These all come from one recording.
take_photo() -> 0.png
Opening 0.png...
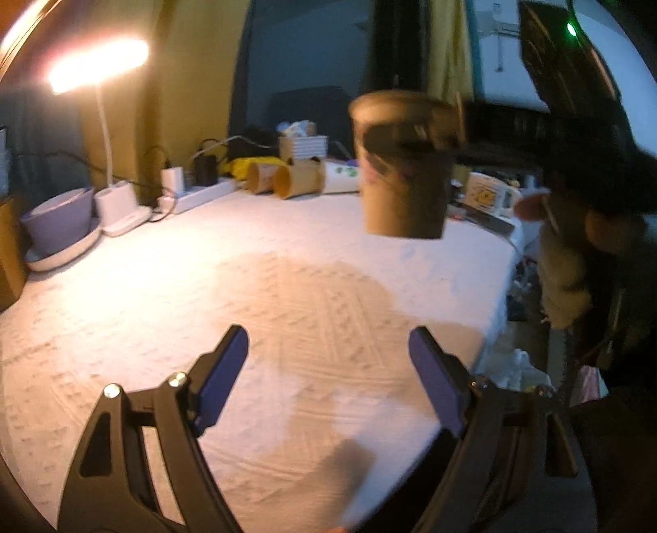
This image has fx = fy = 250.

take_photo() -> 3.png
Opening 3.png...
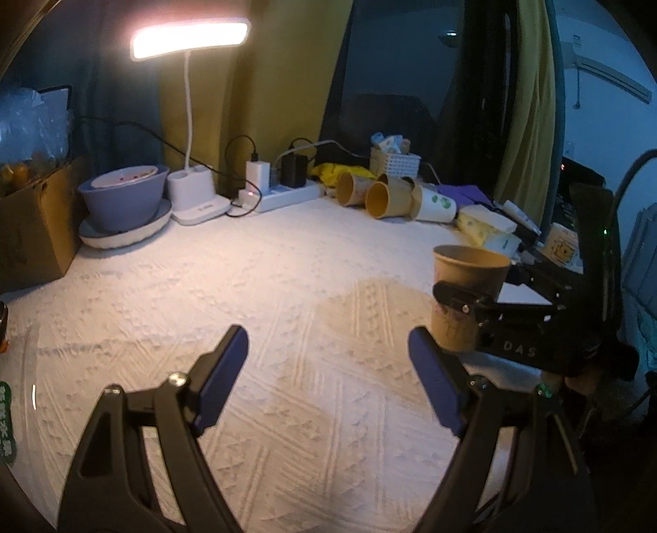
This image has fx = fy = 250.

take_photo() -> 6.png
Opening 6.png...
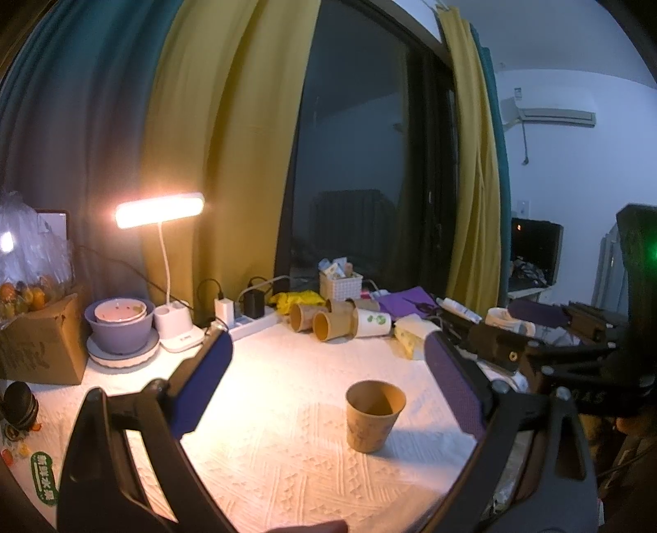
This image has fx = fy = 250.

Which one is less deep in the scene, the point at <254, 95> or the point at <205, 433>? point at <205, 433>
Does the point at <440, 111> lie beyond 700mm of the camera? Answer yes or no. Yes
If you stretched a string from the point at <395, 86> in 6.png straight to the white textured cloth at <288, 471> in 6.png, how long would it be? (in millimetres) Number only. 1526
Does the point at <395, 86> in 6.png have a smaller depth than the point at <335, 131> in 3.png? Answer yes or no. No
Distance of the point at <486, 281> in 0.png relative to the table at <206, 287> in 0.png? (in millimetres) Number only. 322
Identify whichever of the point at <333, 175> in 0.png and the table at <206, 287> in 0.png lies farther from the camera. point at <333, 175> in 0.png
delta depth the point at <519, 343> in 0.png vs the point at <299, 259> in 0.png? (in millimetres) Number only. 751
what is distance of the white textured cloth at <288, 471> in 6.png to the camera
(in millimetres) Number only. 220
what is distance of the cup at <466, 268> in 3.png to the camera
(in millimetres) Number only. 167
